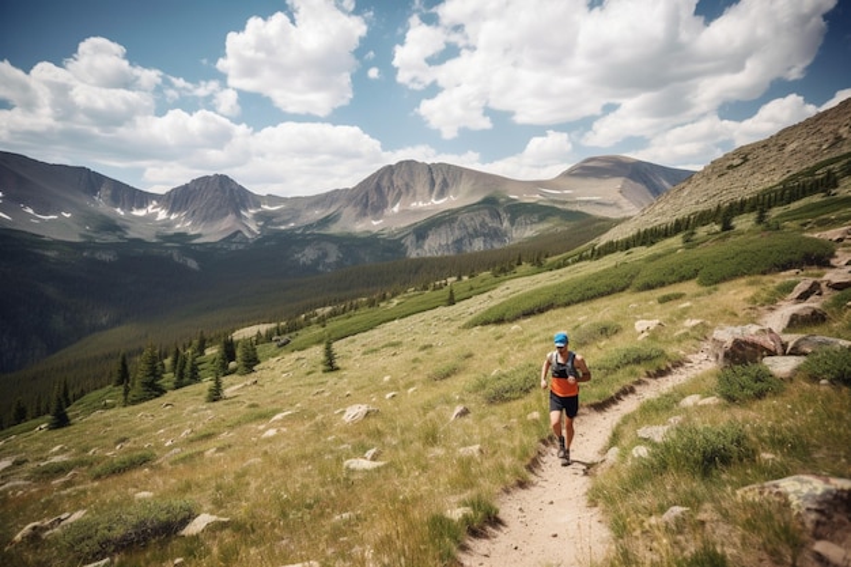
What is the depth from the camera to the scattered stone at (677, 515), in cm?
509.4
